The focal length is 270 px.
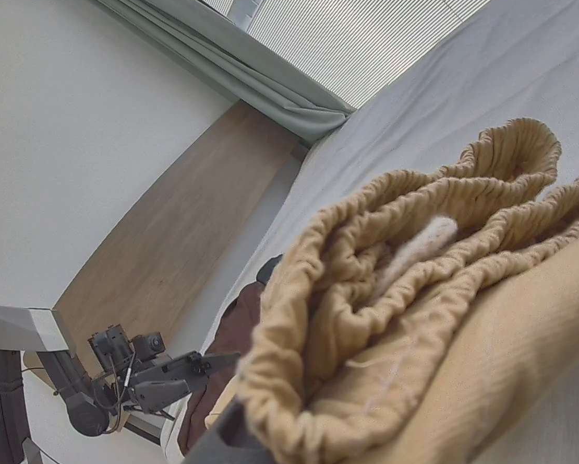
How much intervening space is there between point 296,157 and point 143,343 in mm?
1206

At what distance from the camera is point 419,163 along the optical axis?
0.44 meters

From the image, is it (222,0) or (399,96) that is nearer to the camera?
(399,96)

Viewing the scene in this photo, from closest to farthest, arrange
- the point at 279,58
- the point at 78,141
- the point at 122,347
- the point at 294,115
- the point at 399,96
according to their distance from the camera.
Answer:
the point at 122,347, the point at 399,96, the point at 78,141, the point at 279,58, the point at 294,115

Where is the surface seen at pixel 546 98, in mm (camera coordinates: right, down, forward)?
(338, -166, 237)

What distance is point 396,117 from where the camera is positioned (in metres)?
0.67

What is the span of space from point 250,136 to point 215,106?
0.26m

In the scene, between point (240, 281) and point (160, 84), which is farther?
point (160, 84)

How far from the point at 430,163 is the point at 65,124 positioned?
1.33 metres

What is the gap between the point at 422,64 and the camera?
74.9 centimetres

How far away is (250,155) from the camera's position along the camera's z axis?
1255mm

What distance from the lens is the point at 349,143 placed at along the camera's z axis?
2.903 ft

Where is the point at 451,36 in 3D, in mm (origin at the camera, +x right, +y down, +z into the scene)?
(537, -638, 665)

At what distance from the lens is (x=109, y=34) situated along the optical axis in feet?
3.60

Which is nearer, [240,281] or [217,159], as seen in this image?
[240,281]

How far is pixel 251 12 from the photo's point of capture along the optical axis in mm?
1006

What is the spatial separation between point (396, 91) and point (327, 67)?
0.44 meters

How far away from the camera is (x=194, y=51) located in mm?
1127

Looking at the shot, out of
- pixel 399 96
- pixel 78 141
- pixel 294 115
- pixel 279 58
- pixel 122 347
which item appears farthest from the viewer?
pixel 294 115

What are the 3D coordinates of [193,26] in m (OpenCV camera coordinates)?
(-0.474, -0.952, 1.034)

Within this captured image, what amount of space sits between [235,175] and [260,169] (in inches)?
5.35

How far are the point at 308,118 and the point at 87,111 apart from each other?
1.02m

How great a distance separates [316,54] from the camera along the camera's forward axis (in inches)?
42.02
